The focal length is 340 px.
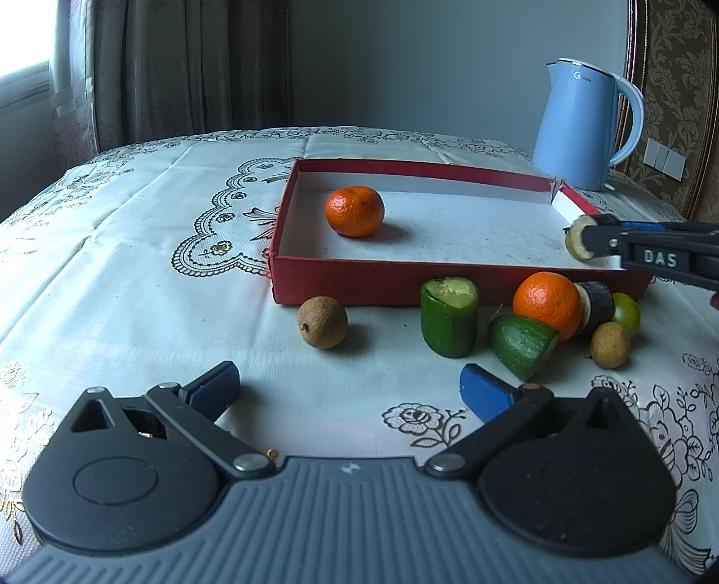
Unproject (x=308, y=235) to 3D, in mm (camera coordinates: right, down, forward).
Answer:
(-32, -38, 254)

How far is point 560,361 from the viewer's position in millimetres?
164

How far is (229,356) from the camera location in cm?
16.0

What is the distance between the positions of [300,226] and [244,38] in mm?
1088

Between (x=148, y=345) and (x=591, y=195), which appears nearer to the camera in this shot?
(x=148, y=345)

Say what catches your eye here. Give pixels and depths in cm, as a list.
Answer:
- smooth blue kettle (579, 130): 42.0 cm
- upright cucumber stub (449, 316): 15.8 cm
- green fruit (627, 311): 16.3 cm

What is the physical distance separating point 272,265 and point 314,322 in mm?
41

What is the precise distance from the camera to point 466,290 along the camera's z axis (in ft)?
0.546

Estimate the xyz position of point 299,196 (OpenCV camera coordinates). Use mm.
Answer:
(-49, -85, 312)

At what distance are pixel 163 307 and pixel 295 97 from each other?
125.6 cm

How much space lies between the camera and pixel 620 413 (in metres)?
0.067

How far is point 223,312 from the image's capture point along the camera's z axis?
0.614ft

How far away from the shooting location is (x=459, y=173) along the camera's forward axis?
333 mm

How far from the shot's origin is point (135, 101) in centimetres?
57.3

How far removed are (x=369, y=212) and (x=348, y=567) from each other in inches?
8.85

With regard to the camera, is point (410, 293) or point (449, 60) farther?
point (449, 60)

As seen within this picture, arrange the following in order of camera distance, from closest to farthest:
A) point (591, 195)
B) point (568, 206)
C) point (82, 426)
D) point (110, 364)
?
point (82, 426), point (110, 364), point (568, 206), point (591, 195)

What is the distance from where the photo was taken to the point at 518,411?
3.10 inches
